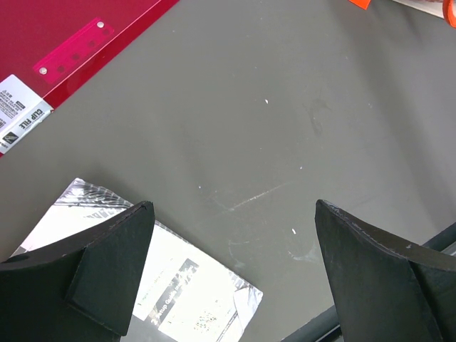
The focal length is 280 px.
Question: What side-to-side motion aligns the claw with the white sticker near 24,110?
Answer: left 0.227 metres

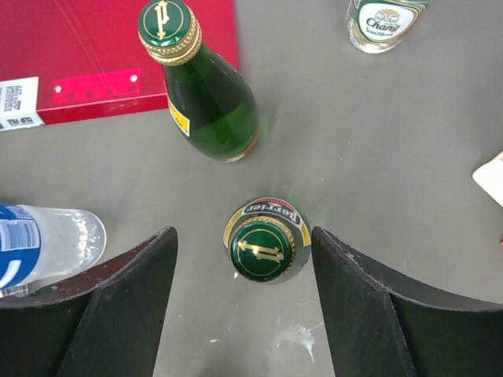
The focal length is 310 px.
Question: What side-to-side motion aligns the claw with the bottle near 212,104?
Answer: left 0.021 metres

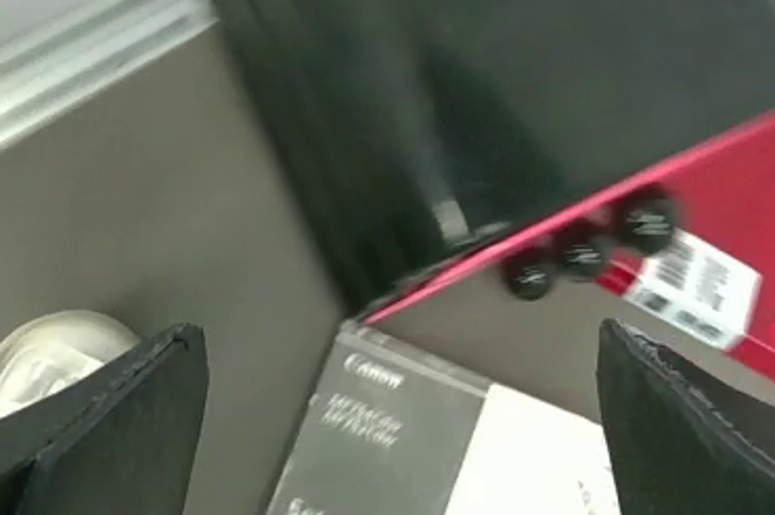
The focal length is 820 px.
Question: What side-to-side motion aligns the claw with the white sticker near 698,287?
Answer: right 0.175 metres

